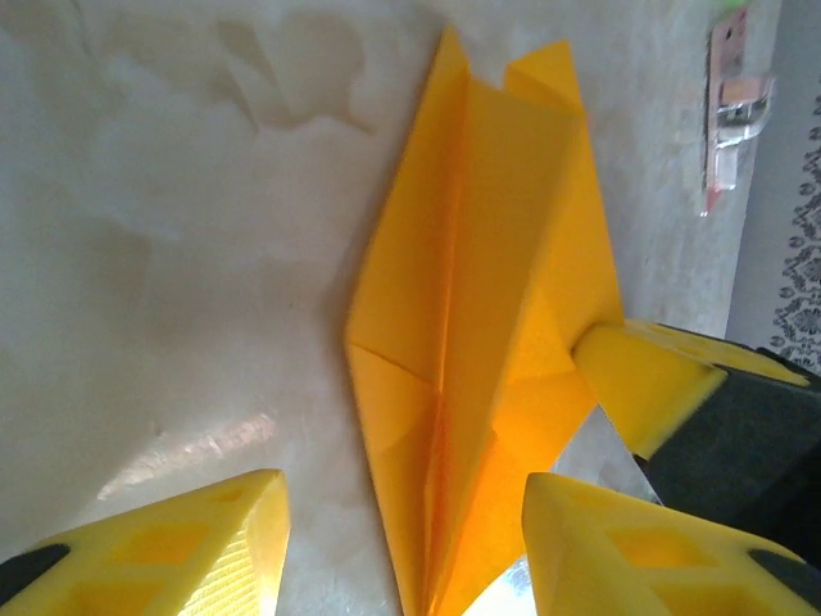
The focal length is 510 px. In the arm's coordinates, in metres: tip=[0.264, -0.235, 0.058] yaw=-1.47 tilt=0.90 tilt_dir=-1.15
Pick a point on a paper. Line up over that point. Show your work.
Paper: at (489, 270)
Spot straight below the gripper: (265, 428)
Gap right in the image ≈ 0.053 m
Gap up in the image ≈ 0.037 m
Image right, in the arm's axes = (cos(yaw), sin(yaw)) = (cos(-1.47), sin(-1.47)) = (0.101, -0.995)
Image up, in the arm's axes = (-sin(yaw), cos(yaw)) = (0.995, 0.101)
Move = gap right × image right + gap up × image up = 0.053 × (0.101, -0.995) + 0.037 × (0.995, 0.101) = (0.042, -0.049) m
Target = tip + move = (0.264, -0.235) + (0.042, -0.049) = (0.306, -0.284) m
Distance to move = √(0.042² + (-0.049)²) = 0.065 m
Lined up already (within 0.02 m)? 0.065 ≥ 0.02, so no
